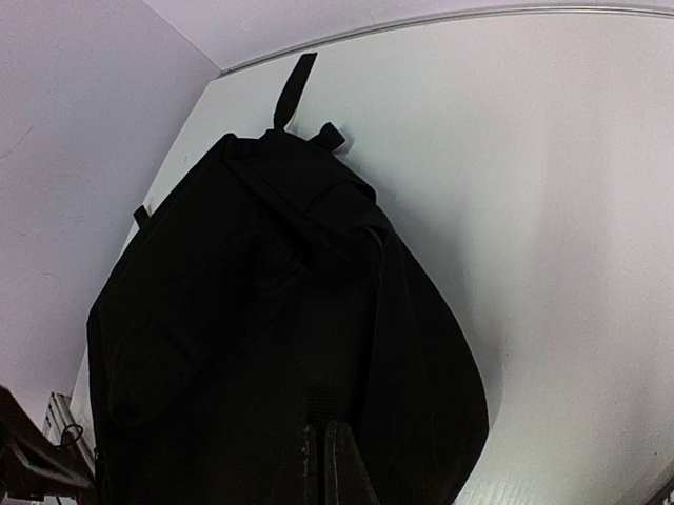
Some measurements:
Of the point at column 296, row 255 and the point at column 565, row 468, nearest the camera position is the point at column 565, row 468.
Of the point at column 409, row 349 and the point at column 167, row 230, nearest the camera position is the point at column 409, row 349.
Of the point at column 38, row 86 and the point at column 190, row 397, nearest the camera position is the point at column 190, row 397.
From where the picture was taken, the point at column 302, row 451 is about 7.7 centimeters away.
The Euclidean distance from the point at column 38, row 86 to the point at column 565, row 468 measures 79.4 centimeters.
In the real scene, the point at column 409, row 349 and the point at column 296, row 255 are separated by 14.2 centimeters, point to point.
